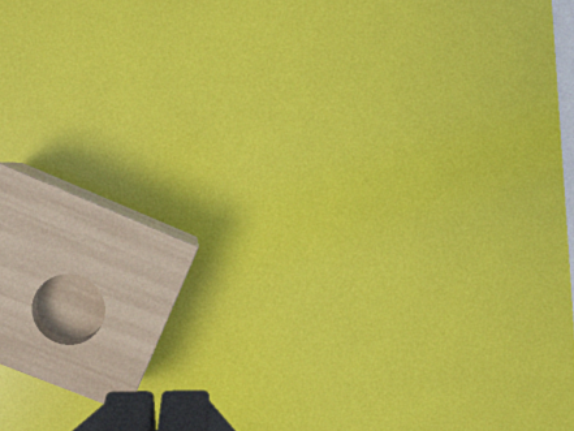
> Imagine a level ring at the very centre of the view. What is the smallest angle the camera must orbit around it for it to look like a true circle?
10 deg
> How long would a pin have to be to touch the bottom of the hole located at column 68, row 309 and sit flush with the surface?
11 mm
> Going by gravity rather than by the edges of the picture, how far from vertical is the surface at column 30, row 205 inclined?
90 deg
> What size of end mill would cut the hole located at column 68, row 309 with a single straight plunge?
32 mm
